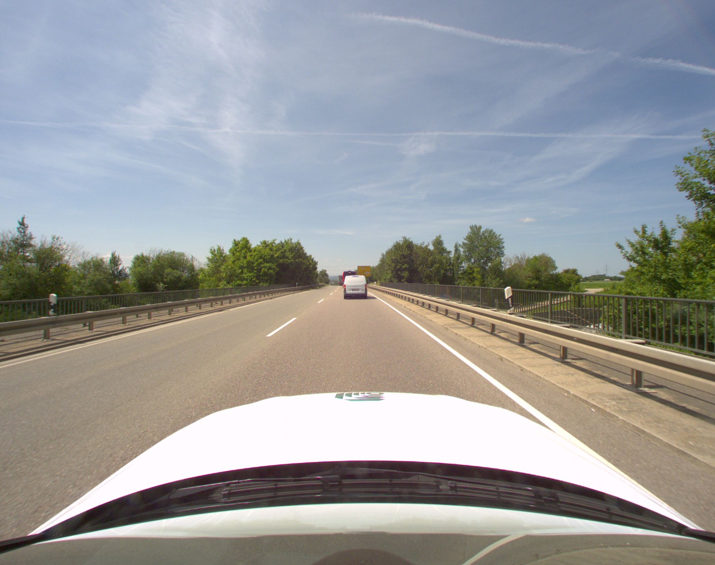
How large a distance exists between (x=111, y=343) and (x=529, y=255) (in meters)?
87.6

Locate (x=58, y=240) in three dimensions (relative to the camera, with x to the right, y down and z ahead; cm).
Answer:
(-3995, -551, 3968)

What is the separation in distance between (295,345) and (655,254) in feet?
32.1

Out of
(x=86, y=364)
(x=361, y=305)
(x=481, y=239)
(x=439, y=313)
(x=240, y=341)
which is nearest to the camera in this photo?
(x=86, y=364)

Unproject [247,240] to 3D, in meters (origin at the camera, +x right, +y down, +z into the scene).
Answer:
(-16.57, -6.31, 45.06)

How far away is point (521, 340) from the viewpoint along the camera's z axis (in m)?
6.58

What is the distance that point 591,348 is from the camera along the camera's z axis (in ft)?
13.7

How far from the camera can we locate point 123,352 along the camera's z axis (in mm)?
6895

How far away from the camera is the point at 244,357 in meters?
6.06

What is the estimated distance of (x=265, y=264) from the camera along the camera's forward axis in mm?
40712

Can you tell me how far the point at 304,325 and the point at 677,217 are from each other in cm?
1089

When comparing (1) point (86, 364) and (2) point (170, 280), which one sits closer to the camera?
(1) point (86, 364)

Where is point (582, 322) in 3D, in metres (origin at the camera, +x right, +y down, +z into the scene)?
(5.73, 1.01, 7.67)

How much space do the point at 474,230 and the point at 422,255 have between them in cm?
2097

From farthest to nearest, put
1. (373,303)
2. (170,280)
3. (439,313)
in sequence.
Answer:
(170,280) → (373,303) → (439,313)

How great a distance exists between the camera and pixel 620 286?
8.96 metres

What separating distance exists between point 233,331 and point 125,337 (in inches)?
121

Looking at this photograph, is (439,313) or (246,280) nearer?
(439,313)

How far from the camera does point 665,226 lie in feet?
28.0

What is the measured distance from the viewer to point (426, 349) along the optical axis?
6.38 metres

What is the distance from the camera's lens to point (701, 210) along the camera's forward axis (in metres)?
7.45

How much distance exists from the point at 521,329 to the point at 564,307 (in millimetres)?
3453

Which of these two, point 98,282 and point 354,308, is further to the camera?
point 98,282
